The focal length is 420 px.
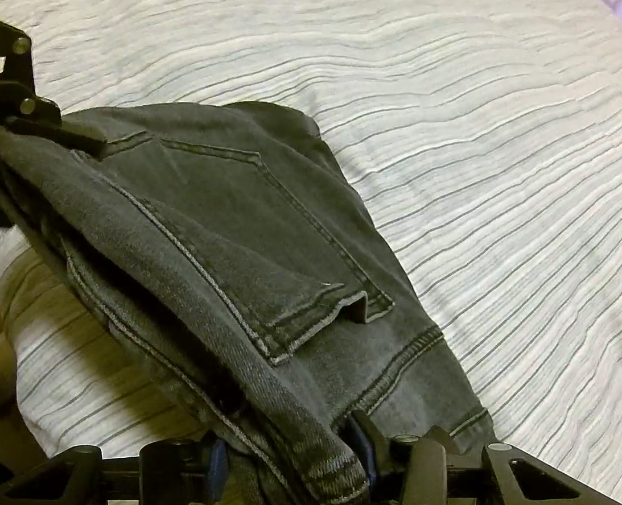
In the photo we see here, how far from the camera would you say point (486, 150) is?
0.453 meters

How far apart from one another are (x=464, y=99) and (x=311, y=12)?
228 millimetres

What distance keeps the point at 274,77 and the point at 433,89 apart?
0.626 ft

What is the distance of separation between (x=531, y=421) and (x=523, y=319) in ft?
0.312

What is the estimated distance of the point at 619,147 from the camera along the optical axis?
21.25 inches

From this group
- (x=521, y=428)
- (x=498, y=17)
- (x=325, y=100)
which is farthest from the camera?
(x=498, y=17)

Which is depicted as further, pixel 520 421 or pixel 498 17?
pixel 498 17

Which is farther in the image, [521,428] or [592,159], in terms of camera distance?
[592,159]

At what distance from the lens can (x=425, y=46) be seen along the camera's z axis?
521 mm

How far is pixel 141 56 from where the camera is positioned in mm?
409

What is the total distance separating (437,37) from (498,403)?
488 mm

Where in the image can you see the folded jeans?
(237, 243)

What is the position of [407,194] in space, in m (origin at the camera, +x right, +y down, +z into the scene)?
(0.091, -0.057, 0.399)

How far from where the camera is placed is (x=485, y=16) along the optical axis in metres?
0.608

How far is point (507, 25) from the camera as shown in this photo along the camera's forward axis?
0.613 metres

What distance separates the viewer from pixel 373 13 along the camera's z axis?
1.763ft

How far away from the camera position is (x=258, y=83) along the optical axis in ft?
1.411

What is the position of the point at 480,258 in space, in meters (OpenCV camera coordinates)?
(0.159, 0.001, 0.384)
